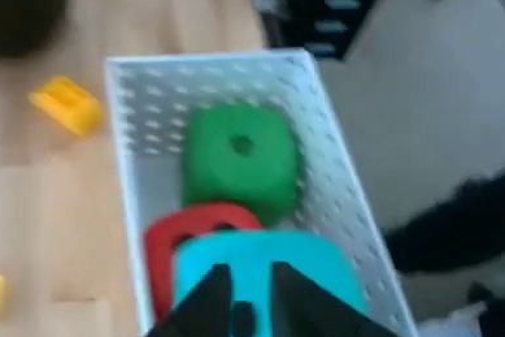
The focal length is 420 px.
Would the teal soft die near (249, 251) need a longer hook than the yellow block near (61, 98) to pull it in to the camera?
no
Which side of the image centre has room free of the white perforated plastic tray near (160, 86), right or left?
right
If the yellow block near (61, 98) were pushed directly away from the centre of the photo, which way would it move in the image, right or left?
left
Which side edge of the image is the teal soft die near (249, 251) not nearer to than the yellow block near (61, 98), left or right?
left
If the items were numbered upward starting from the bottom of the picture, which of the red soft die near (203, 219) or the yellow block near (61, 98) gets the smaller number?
the red soft die
